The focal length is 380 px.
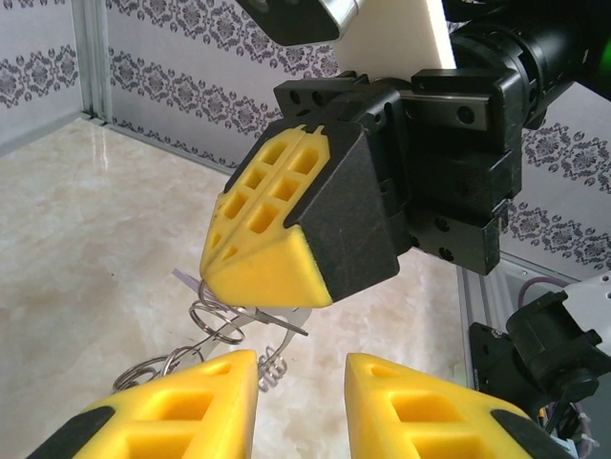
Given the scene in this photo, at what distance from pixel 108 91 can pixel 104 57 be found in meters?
0.062

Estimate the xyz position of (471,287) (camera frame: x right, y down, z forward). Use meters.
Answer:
(0.274, 0.087, 0.594)

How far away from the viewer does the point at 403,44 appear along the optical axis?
12.7 cm

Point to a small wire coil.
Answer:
(267, 368)

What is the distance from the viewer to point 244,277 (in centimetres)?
12.1

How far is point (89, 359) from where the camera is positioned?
0.361 metres

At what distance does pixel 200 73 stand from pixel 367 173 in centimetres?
62.8

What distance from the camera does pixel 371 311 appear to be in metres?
0.503

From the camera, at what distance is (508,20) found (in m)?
0.158

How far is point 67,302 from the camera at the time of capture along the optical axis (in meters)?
0.398

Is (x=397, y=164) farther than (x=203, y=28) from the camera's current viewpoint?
No

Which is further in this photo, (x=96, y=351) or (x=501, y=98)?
(x=96, y=351)

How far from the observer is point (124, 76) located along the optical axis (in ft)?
2.292

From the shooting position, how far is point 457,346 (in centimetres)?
49.5

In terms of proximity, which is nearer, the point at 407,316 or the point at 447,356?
the point at 447,356

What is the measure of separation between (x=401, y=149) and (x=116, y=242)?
0.441 metres

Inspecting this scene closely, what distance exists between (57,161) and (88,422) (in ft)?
2.036

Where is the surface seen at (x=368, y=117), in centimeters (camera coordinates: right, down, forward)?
(2.2, -3.7, 11.9)
